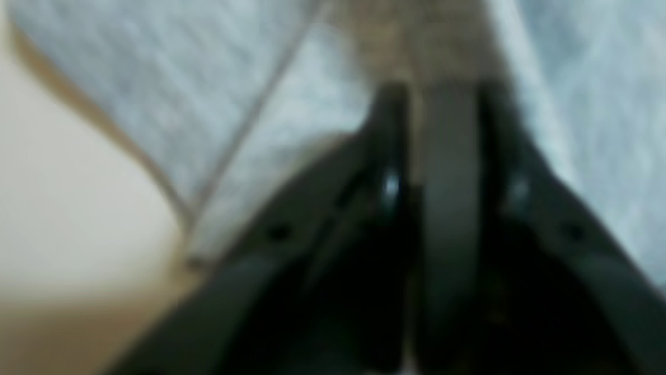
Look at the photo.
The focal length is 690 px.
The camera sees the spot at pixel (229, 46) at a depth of 16.7 centimeters.
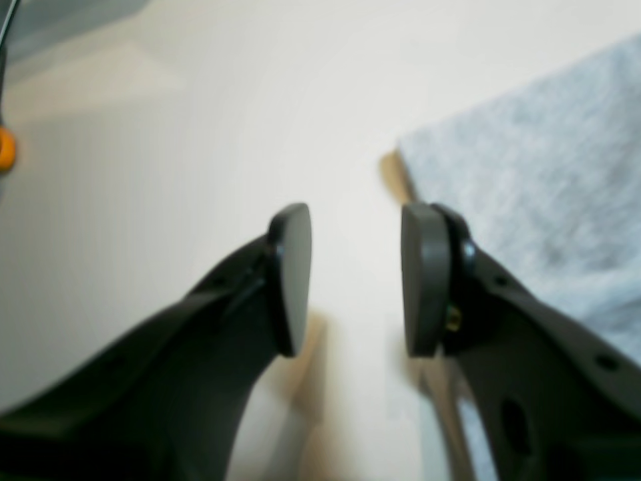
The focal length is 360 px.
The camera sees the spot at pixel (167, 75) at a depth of 32.2 centimeters.
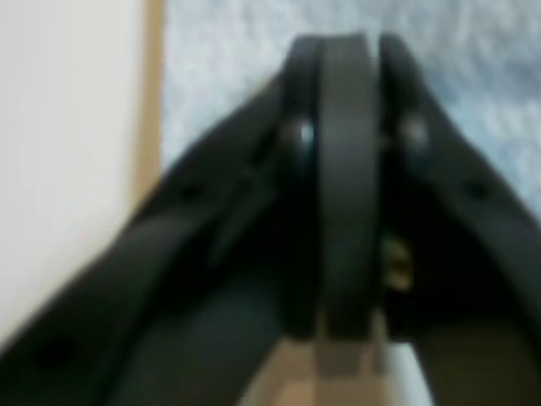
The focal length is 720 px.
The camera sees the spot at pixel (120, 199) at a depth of 15.7 centimeters.
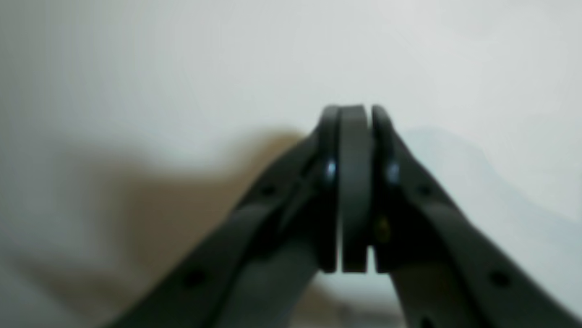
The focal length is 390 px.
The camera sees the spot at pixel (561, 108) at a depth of 11.7 centimeters.
